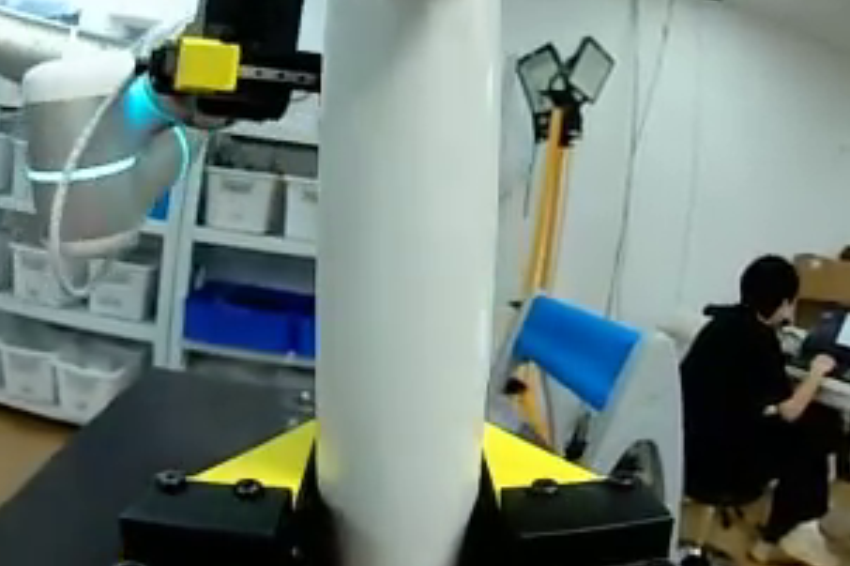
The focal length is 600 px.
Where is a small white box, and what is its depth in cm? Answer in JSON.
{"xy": [240, 195], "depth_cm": 220.1}
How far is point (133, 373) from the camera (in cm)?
220.4
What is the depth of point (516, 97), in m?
2.746
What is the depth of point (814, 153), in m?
3.103
